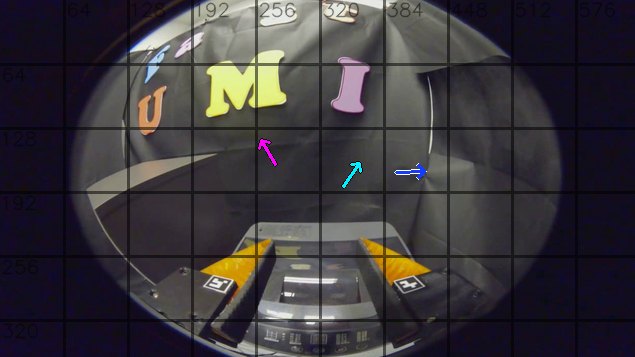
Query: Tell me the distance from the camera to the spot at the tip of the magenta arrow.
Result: It's roughly 420 mm from the lens.
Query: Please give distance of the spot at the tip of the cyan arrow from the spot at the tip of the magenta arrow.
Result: It comes to 279 mm.
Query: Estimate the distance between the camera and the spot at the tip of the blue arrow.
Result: The camera is 445 mm from the spot at the tip of the blue arrow.
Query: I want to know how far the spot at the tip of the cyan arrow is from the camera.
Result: Approximately 450 mm.
